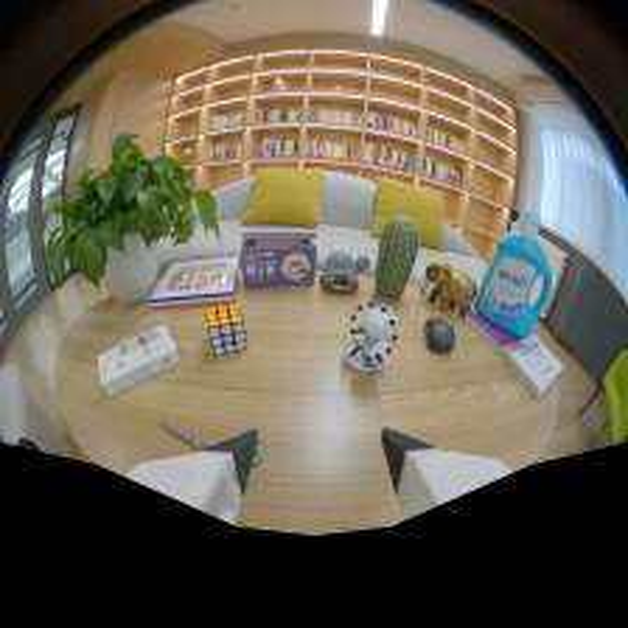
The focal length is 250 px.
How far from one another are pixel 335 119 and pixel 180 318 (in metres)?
2.546

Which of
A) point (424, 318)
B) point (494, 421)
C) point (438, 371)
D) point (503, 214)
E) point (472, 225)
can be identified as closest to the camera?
point (494, 421)

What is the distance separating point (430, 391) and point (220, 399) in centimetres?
29.4

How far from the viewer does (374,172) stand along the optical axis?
2132mm

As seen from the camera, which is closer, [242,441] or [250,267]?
[242,441]

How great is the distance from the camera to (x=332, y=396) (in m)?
0.310

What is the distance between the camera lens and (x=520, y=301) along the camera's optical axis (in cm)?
38.3

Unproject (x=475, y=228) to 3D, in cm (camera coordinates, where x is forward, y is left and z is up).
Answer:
(213.0, -176.4, 95.7)

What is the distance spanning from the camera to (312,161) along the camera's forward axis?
2046 mm

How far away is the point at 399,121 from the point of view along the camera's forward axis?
1779 millimetres

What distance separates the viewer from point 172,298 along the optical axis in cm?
44.2

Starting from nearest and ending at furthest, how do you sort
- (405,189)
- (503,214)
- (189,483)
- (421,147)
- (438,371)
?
1. (189,483)
2. (438,371)
3. (405,189)
4. (421,147)
5. (503,214)

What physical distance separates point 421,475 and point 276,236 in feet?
1.769

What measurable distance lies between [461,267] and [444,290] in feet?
2.142

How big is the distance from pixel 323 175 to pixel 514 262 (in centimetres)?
114.8

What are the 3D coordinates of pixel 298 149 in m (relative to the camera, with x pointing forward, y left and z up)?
(1.970, 0.150, 1.603)

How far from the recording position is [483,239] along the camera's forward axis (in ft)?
7.630

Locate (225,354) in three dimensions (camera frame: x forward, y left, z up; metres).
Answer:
(0.358, 0.136, -0.060)

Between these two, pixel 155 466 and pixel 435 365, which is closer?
pixel 155 466

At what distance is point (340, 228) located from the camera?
49.65 inches

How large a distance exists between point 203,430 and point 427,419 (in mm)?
283

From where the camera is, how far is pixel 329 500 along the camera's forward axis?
0.632 feet

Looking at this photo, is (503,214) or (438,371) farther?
(503,214)
